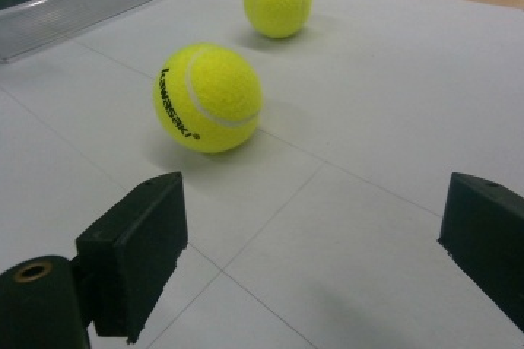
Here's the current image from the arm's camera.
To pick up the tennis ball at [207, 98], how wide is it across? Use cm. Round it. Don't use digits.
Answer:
six centimetres
